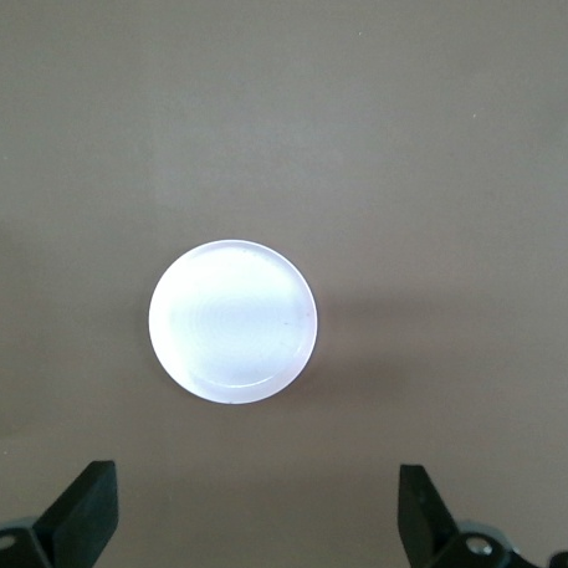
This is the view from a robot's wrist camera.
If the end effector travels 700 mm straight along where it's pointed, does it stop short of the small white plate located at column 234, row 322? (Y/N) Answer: N.
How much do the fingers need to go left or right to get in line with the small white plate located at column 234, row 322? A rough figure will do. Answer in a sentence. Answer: Measured sideways from the fingers, the position of the small white plate located at column 234, row 322 is 53 mm left.
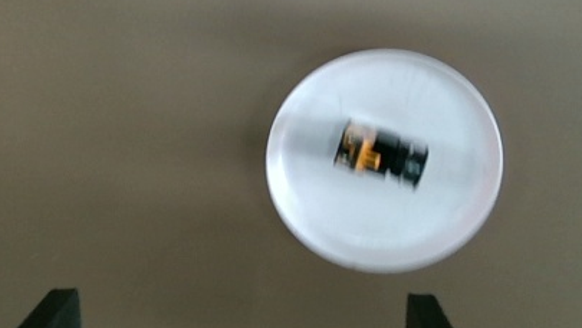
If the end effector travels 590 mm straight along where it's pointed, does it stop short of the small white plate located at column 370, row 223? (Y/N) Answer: N.
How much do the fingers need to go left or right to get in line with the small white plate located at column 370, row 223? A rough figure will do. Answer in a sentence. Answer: Measured sideways from the fingers, the position of the small white plate located at column 370, row 223 is 86 mm right.
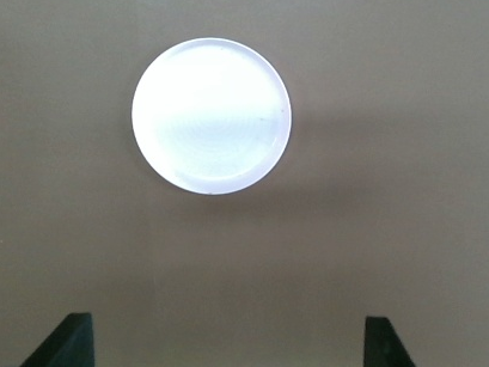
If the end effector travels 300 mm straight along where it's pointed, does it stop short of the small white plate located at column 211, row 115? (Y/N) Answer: Y.
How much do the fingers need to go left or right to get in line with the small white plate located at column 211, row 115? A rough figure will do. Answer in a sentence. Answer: Measured sideways from the fingers, the position of the small white plate located at column 211, row 115 is 48 mm left.
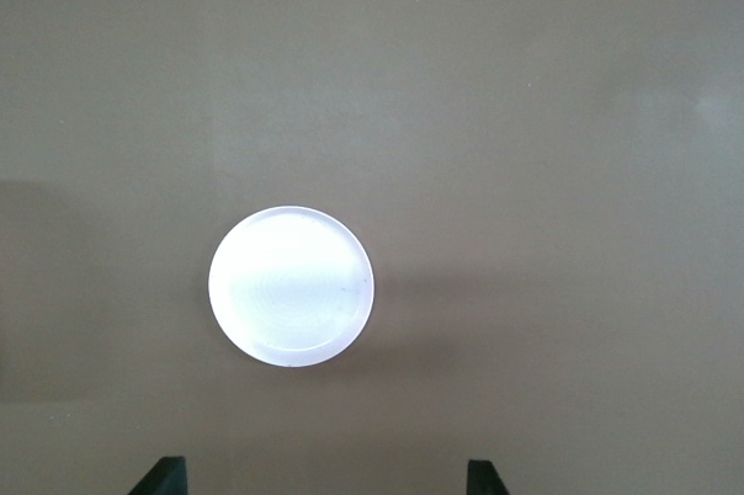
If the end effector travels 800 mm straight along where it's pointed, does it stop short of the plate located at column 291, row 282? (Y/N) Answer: N.
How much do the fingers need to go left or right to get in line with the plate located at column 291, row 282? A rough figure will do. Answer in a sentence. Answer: Measured sideways from the fingers, the position of the plate located at column 291, row 282 is 69 mm left.
